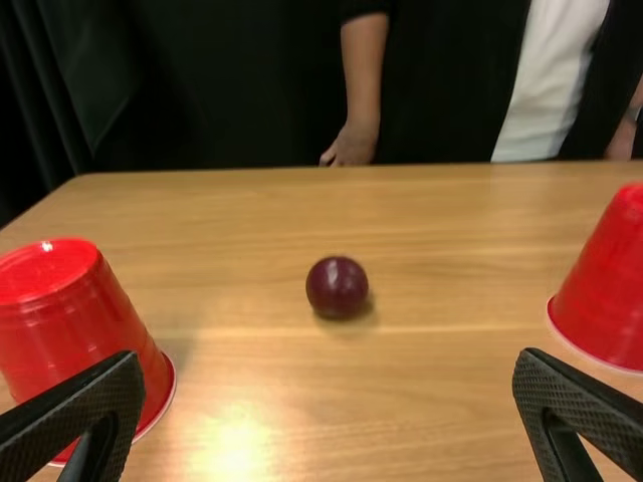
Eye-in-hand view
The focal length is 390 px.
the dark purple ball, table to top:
1.8 inches.
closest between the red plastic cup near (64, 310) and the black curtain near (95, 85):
The red plastic cup.
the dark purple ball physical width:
2.0 inches.
